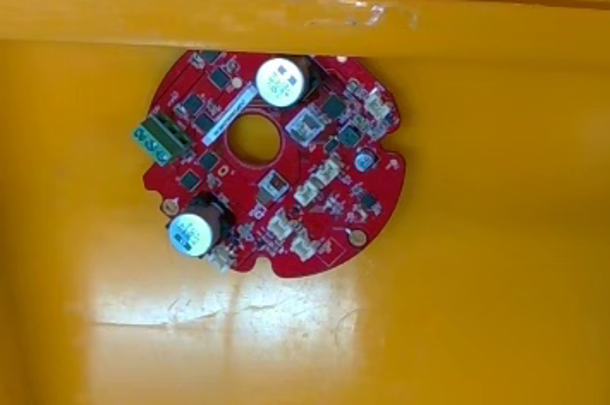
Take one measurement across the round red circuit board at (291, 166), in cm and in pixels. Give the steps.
Actual span ~ 8.5 cm
Endpoints: (152, 160), (404, 172)
Span in the image = sqrt((404 - 152)**2 + (172 - 160)**2) = 252 px
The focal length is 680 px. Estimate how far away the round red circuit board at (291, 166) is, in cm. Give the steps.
Distance from the camera = focal length * actual span / span in the image = 680 * 8.5 / 252 = 22.9 cm
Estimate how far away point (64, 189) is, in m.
0.25
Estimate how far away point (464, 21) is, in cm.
16.0
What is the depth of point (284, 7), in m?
0.16
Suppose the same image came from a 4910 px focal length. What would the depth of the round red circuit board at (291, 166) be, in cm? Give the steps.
Distance from the camera = focal length * actual span / span in the image = 4910 * 8.5 / 252 = 165.6 cm
